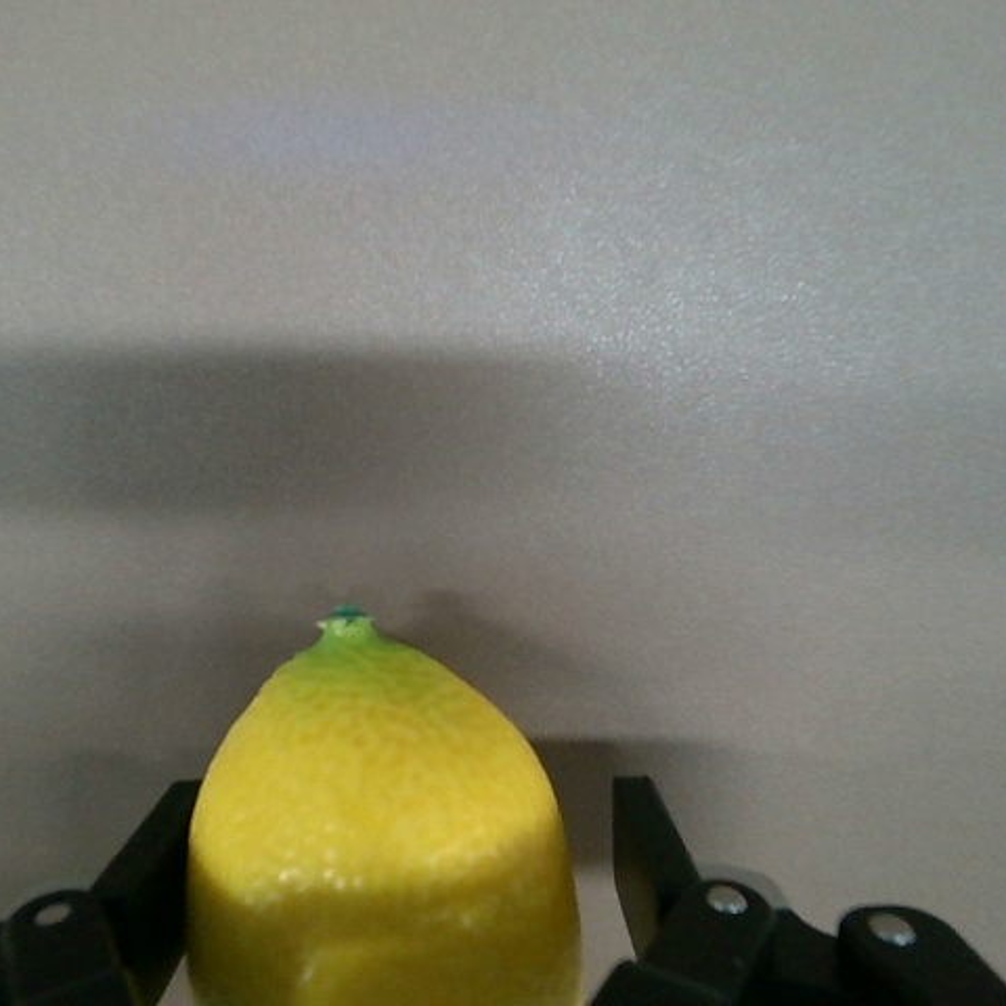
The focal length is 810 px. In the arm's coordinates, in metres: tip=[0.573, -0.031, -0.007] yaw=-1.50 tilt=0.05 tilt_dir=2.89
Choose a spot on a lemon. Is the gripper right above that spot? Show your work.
Lemon: at (378, 830)
Spot straight below the gripper: (415, 801)
Offset right in the image ≈ -0.001 m
Offset up in the image ≈ 0.024 m (measured in the arm's xy plane; from this camera angle, the point appears below the landing spot)
Image right, in the arm's axes = (cos(yaw), sin(yaw)) = (cos(-1.50), sin(-1.50)) = (0.071, -0.997)
Image up, in the arm's axes = (-sin(yaw), cos(yaw)) = (0.997, 0.071)
Move = offset right × image right + offset up × image up = -0.001 × (0.071, -0.997) + 0.024 × (0.997, 0.071) = (0.024, 0.003) m
Target = tip + move = (0.573, -0.031) + (0.024, 0.003) = (0.597, -0.028) m
Distance to move = √(0.024² + 0.003²) = 0.024 m
Lined up (within 0.02 m)? 0.024 ≥ 0.02, so no
